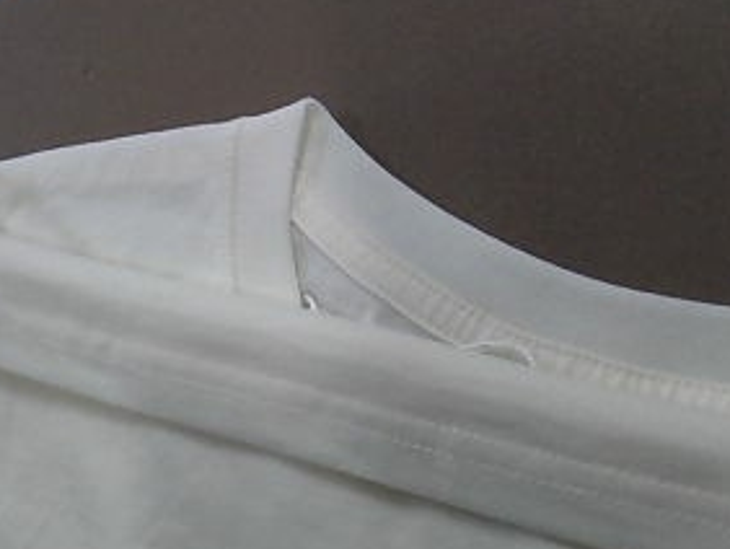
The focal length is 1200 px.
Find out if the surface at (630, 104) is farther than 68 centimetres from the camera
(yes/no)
No
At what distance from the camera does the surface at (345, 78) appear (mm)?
334
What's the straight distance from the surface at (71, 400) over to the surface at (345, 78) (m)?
0.122
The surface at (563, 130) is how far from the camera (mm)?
308
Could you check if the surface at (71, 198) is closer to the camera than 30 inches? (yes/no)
Yes
